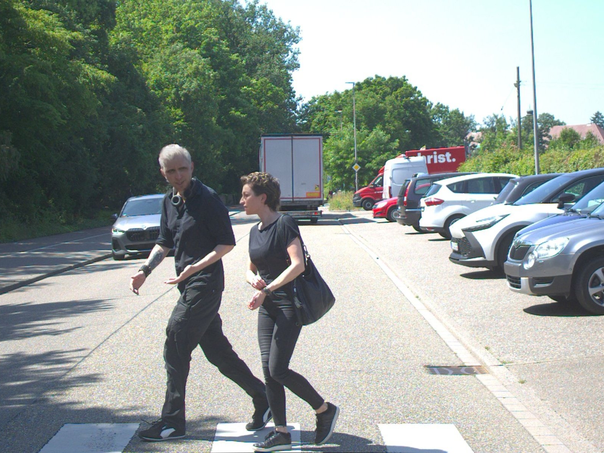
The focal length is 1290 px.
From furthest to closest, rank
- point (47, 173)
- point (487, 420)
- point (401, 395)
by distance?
point (47, 173) → point (401, 395) → point (487, 420)

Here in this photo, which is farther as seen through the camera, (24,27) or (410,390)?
(24,27)

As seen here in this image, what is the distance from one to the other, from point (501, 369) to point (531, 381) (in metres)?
0.68

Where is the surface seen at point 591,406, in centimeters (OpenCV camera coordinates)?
(204, 125, 911)

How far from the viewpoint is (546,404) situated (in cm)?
939

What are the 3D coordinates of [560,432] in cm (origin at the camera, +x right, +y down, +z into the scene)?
(166, 131, 832)

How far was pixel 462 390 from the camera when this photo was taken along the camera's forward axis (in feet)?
32.8

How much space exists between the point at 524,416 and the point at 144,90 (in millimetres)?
62052

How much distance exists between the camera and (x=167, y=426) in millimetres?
7974

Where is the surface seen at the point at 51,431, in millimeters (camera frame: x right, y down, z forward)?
(-1614, 1312, 8324)

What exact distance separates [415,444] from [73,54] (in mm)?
48479

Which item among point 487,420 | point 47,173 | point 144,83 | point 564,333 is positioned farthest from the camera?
point 144,83

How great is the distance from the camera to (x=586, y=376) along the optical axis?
10.3m

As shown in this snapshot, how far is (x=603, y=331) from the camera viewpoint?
12.9 metres

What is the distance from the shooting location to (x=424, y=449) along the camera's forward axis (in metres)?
7.82

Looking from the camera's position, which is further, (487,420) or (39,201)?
(39,201)

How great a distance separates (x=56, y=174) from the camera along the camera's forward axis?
2106 inches

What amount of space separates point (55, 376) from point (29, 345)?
8.40ft

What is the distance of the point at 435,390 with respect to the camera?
395 inches

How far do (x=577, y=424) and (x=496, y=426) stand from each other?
0.54 metres

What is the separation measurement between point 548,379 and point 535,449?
2.63 metres

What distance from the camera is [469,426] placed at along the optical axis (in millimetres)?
8600
